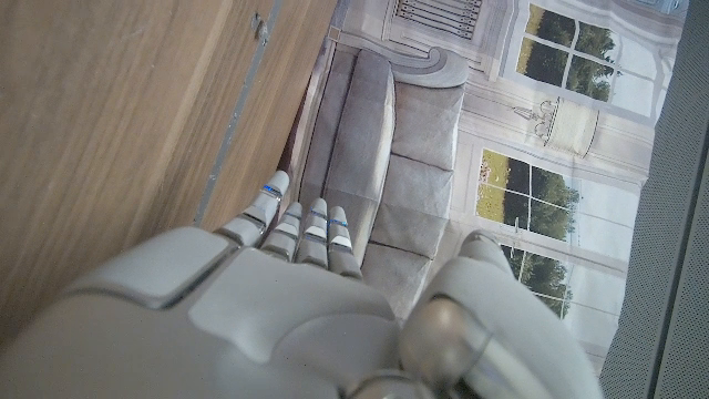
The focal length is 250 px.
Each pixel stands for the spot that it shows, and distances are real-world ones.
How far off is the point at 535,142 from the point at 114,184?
0.753 meters

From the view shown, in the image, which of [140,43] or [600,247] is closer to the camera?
[140,43]

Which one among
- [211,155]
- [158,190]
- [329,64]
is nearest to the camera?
[158,190]

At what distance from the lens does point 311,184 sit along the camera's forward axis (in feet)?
1.730

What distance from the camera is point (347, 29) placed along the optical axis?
56.1 cm

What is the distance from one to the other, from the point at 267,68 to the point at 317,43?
0.259m

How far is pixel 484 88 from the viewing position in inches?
23.30

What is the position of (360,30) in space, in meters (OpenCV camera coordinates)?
(0.005, -0.376, 0.564)

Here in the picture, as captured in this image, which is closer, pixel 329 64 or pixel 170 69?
pixel 170 69

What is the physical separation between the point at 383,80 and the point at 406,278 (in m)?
0.425

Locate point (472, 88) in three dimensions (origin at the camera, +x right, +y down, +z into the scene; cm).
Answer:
(27.3, -26.5, 58.9)

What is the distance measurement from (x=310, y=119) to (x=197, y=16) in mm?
374

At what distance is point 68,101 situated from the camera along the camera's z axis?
0.108 metres

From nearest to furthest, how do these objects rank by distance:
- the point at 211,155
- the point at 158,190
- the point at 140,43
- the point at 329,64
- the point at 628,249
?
the point at 140,43, the point at 158,190, the point at 211,155, the point at 329,64, the point at 628,249

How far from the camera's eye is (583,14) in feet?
1.998

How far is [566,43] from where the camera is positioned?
0.606 meters

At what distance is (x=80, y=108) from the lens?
0.113 meters

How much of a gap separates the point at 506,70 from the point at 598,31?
25.8 centimetres

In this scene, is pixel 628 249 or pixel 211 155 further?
pixel 628 249

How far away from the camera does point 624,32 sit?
0.618 meters

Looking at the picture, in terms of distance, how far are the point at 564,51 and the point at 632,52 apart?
0.182m

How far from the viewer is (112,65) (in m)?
0.121

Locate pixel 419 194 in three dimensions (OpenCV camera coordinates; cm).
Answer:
(13.2, -2.7, 53.4)
